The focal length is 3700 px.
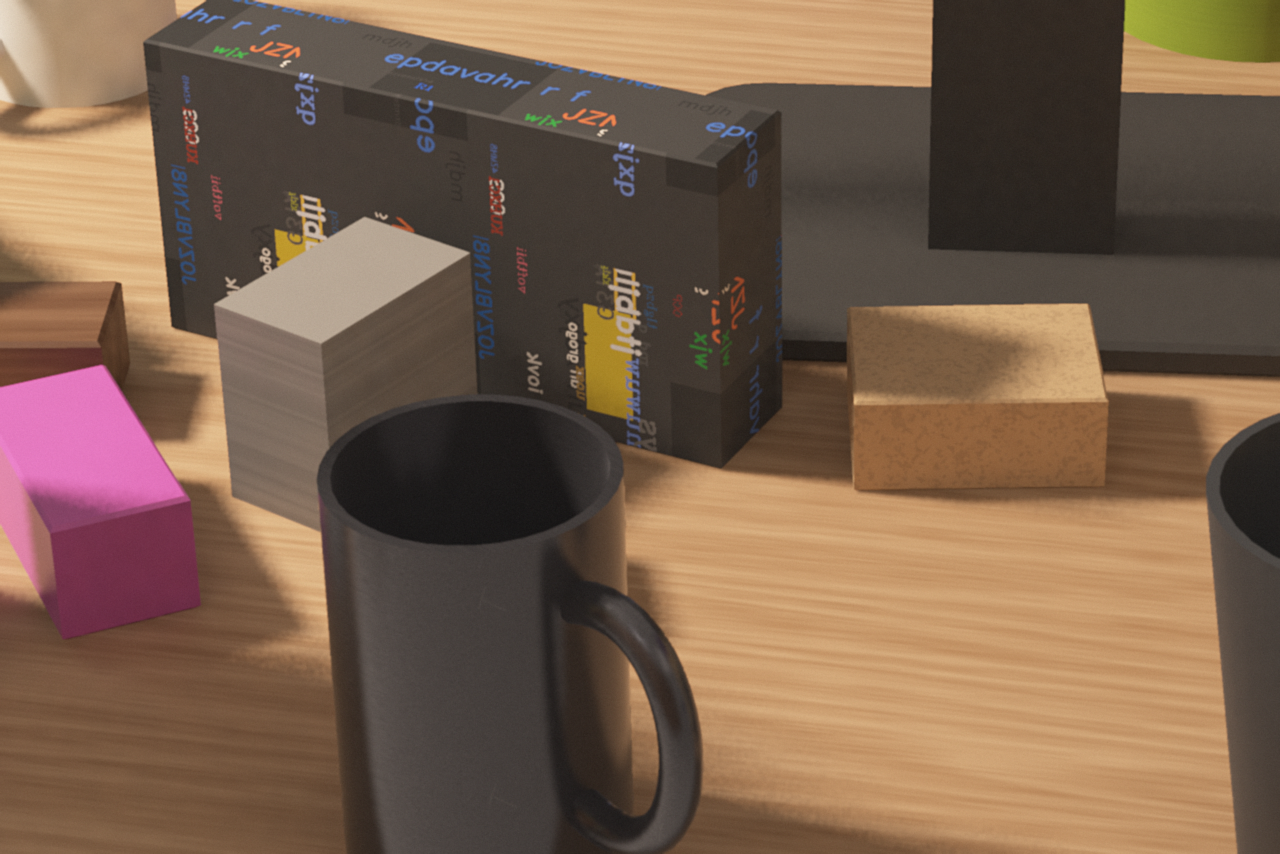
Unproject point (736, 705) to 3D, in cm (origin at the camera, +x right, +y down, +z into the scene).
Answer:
(2.4, 6.9, 91.8)

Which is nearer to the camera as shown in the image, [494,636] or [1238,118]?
[494,636]

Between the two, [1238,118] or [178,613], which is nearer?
[178,613]

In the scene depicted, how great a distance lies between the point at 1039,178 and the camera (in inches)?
42.80

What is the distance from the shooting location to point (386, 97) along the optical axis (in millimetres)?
1011

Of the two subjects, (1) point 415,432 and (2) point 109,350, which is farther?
(2) point 109,350

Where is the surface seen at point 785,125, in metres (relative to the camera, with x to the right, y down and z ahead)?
(0.046, -0.096, 1.178)

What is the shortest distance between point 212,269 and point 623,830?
0.306 m

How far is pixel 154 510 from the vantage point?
941 mm

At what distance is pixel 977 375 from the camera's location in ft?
3.282

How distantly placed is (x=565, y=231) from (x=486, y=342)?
0.049m

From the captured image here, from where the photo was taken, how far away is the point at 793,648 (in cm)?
93.9

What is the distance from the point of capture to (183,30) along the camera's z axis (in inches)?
41.30

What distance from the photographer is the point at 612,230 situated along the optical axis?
3.262 feet

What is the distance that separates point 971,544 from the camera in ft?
3.213

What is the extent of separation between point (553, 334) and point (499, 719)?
0.223m

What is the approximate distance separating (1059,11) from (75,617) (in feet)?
1.093
